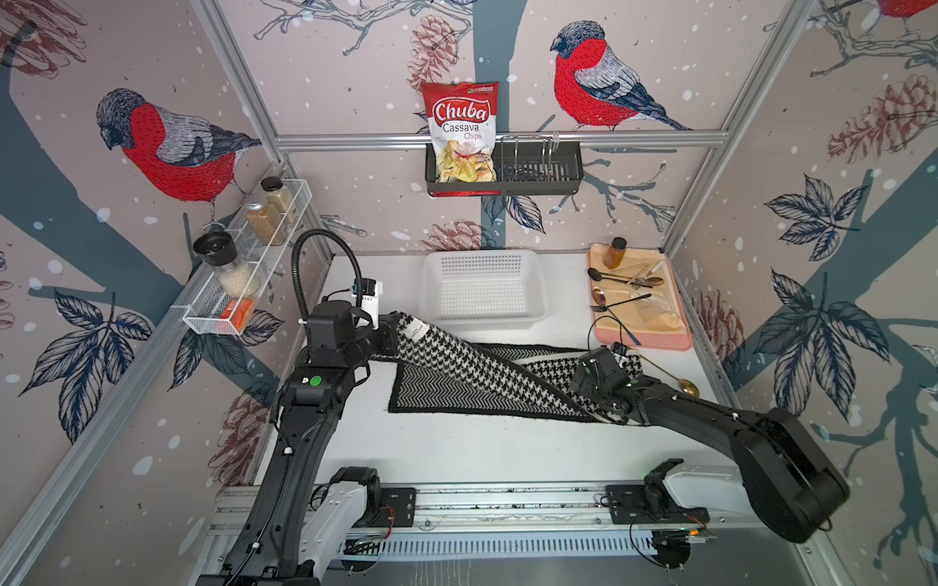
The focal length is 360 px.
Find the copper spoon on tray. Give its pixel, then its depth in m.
(597, 295), 1.081 m
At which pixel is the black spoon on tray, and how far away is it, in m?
(593, 274), 1.150 m
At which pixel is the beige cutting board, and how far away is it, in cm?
(641, 293), 111.3 cm
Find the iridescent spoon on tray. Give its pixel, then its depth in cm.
(651, 280), 113.3 cm
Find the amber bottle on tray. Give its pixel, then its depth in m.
(613, 256), 1.146 m
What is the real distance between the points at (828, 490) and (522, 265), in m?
0.804
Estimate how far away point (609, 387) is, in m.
0.696
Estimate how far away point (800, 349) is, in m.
0.763
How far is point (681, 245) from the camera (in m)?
1.204
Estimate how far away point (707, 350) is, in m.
1.044
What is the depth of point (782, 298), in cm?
80.5
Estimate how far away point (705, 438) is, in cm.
51.3
